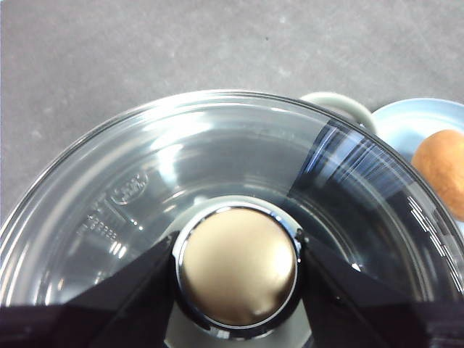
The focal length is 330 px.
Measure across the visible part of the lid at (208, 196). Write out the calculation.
Real span ≈ 20.9 cm
Opposite edges: (23, 199), (434, 194)
Span in the image = √((434 − 23)² + (199 − 194)²) = 411 px
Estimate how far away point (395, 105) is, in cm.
35.8
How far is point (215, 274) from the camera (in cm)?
9.9
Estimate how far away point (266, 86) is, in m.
0.394
